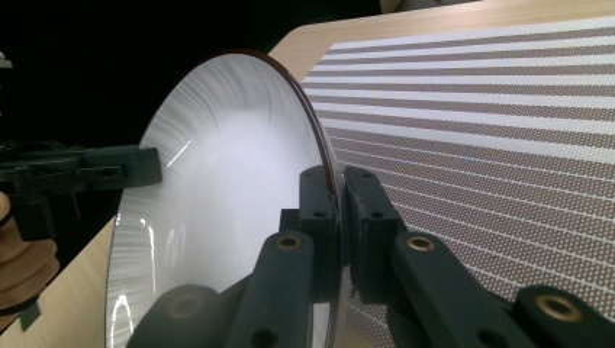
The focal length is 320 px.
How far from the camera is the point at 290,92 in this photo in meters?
0.126

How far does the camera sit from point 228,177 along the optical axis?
7.05 inches

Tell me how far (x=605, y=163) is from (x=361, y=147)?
0.517ft

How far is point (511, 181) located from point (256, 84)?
0.546 feet

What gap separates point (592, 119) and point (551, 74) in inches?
2.09

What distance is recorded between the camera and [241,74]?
15.9 cm

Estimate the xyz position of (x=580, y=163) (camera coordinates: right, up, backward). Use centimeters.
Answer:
(16.2, 0.6, -18.5)

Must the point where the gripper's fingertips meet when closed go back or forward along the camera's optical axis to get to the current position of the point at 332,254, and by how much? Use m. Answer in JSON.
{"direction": "back", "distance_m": 0.035}

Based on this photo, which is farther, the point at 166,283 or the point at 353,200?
the point at 166,283

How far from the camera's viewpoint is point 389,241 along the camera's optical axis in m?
0.077

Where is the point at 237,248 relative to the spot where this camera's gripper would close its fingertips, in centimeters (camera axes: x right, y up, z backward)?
(-4.6, -3.4, -5.7)

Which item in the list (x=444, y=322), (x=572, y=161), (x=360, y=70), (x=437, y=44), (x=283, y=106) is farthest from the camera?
(x=360, y=70)

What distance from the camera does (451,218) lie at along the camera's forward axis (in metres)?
0.199

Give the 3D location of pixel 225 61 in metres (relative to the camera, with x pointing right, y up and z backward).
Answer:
(-0.042, 0.058, -0.163)

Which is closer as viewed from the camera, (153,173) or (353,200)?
(353,200)

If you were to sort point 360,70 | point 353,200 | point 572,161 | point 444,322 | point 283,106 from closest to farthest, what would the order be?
point 444,322 < point 353,200 < point 283,106 < point 572,161 < point 360,70

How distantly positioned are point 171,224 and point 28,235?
80 mm

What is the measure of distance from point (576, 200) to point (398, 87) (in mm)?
176

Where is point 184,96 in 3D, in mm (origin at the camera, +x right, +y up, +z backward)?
(-72, 45, -185)

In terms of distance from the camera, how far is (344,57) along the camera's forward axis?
1.279ft

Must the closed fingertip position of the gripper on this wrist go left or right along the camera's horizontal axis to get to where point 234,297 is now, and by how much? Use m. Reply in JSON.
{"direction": "left", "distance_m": 0.023}

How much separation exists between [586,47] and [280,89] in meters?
0.251

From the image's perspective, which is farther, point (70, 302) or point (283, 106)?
point (70, 302)

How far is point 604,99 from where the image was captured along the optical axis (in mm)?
203

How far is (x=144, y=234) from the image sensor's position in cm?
19.7

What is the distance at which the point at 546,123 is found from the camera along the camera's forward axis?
0.211 metres

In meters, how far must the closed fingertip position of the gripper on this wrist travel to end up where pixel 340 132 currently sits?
0.197
